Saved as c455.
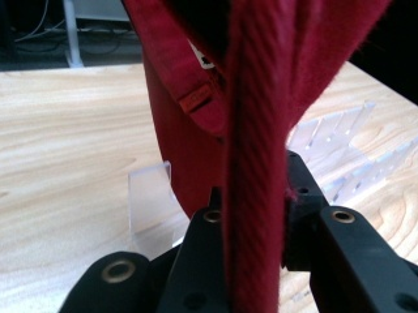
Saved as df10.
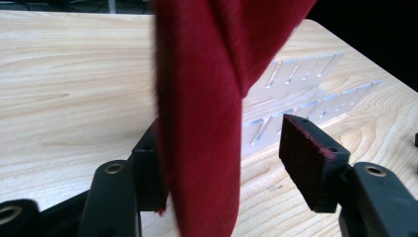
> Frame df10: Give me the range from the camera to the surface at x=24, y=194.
6 in
